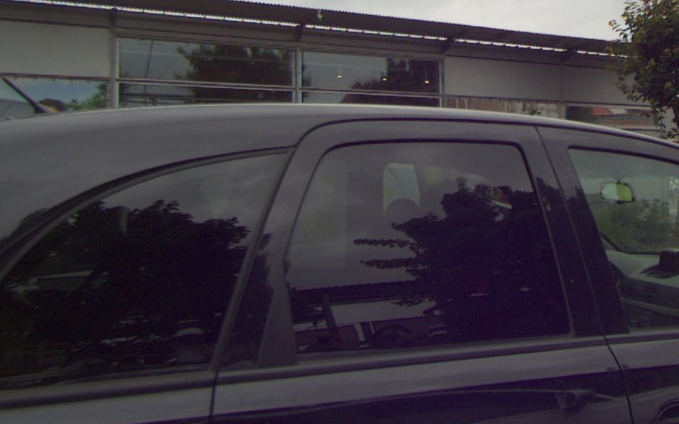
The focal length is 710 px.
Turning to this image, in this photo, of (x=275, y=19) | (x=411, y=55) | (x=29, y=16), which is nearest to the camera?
(x=29, y=16)

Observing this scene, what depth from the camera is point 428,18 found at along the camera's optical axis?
16.2 m

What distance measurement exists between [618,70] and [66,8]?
1252cm

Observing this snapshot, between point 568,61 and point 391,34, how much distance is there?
546cm

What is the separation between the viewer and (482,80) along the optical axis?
18012 mm

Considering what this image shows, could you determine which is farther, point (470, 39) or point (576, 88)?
point (576, 88)

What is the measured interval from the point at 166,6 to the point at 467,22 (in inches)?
262

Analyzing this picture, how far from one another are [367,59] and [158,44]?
16.0 ft

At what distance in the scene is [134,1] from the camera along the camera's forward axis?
14963 millimetres

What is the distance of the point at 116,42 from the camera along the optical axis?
15908 mm

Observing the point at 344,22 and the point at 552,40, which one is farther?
the point at 552,40

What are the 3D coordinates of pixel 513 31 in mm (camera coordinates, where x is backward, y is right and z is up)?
(-17240, 4394, 4365)

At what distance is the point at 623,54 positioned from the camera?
16.5 meters

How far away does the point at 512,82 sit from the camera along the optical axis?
1838 centimetres

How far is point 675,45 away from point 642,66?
913 mm

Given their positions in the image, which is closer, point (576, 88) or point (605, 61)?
point (605, 61)

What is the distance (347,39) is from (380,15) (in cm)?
120

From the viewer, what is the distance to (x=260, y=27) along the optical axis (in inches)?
634

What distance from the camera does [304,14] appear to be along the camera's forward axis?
1543cm

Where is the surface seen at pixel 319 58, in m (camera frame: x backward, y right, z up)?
(-17.37, -0.46, 3.58)

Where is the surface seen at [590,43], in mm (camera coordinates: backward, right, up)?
(-18661, 6993, 4483)

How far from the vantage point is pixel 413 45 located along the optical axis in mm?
17268

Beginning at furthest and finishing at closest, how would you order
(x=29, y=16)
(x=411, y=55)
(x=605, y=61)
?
(x=411, y=55)
(x=605, y=61)
(x=29, y=16)
